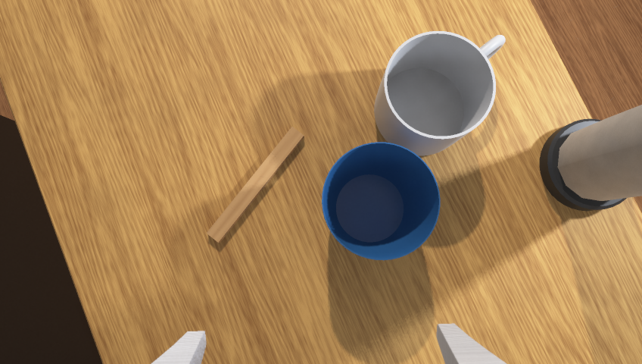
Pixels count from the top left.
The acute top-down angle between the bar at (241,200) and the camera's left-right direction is 52°.
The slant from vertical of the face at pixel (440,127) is 90°.
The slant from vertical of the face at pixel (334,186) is 15°.
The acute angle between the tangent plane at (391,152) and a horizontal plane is 86°.
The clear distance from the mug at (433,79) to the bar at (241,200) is 7.4 cm.
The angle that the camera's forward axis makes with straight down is 8°.
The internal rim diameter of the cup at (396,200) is 9.5 cm.
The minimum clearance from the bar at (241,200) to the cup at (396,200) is 5.6 cm.
